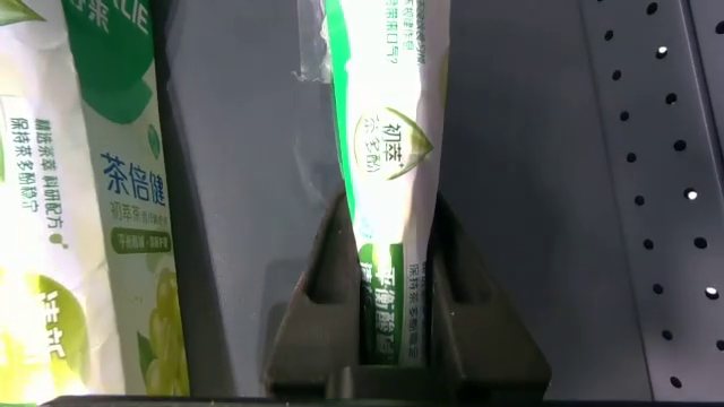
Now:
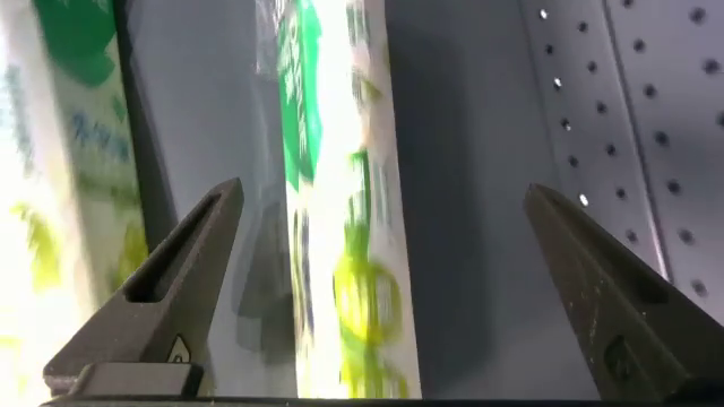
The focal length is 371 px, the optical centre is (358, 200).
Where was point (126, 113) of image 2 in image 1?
[160, 145]
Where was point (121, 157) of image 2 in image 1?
[155, 199]
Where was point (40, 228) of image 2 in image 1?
[67, 303]
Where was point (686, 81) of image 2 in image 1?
out of view
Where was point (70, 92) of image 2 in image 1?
[104, 136]
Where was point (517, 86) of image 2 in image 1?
[578, 115]
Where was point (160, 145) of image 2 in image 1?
[195, 180]
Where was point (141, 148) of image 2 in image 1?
[176, 183]
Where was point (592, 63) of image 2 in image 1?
[673, 97]
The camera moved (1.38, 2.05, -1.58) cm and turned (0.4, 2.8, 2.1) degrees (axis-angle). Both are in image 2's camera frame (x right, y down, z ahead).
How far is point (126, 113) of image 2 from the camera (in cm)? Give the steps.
In image 1: (160, 145)
Lens distortion: small
Corrected for the turn = (160, 145) rotated by (-0.4, -2.8, -2.1) degrees = (134, 154)
Disparity in y = 154 − 113 = 41 px
Pixels from centre = 154 − 200 = -46 px
Depth = (focal length × move down − pixels from centre × move ahead) / disparity = (371 × 2.05 − (-46) × (-1.58)) / 41 = (760.55 − 72.68) / 41 = 687.87 / 41 = 16.8 cm
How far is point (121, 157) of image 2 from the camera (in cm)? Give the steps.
In image 1: (155, 199)
Lens distortion: small
Corrected for the turn = (155, 199) rotated by (-0.4, -2.8, -2.1) degrees = (131, 210)
Disparity in y = 210 − 157 = 53 px
Pixels from centre = 210 − 200 = 10 px
Depth = (focal length × move down − pixels from centre × move ahead) / disparity = (371 × 2.05 − 10 × (-1.58)) / 53 = (760.55 − (-15.8)) / 53 = 776.35 / 53 = 14.6 cm
